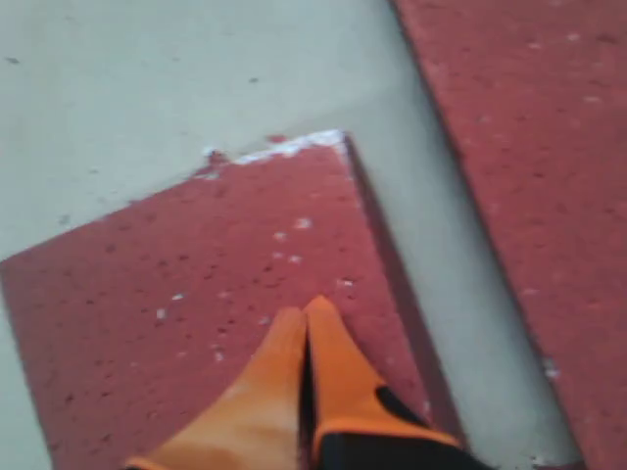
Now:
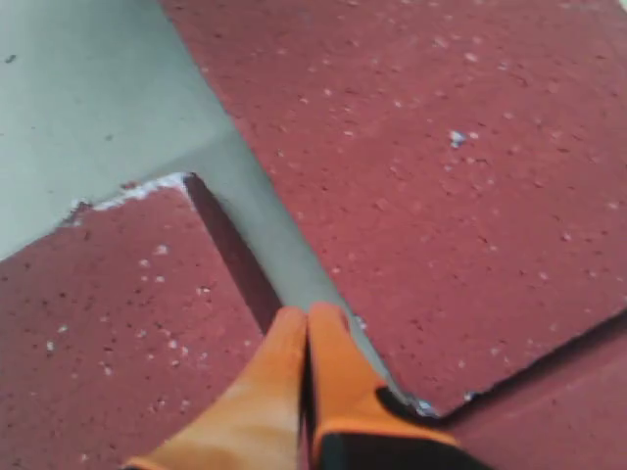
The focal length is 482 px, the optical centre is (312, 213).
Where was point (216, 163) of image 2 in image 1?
[370, 125]
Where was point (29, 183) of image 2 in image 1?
[165, 123]
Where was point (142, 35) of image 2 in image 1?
out of view
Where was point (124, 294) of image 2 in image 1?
[252, 268]
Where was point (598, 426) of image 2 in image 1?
out of view
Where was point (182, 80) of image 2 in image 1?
[346, 20]
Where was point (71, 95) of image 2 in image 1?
[219, 28]
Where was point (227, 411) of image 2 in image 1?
on the gripper
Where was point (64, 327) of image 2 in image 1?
[179, 295]
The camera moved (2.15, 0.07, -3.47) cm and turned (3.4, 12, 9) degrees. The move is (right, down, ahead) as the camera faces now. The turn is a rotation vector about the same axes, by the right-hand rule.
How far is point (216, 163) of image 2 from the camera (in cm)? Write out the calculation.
In image 1: (370, 125)
Lens distortion: small
Without the rotation = (370, 125) rotated by (-3.4, -12, -9) degrees = (257, 154)
Shift in x = 257 - 216 = 41 px
Pixels from centre = 257 - 312 = -55 px
Depth = (focal length * move right - pixels from centre * move ahead) / shift = (482 * 2.15 - (-55) * (-3.47)) / 41 = (1036.3 - 190.85) / 41 = 845.45 / 41 = 20.6 cm
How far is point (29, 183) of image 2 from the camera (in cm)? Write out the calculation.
In image 1: (165, 123)
Lens distortion: small
Without the rotation = (165, 123) rotated by (-3.4, -12, -9) degrees = (36, 180)
Shift in x = 36 - 29 = 7 px, too small to triangulate
Estimated depth: about 21.5 cm
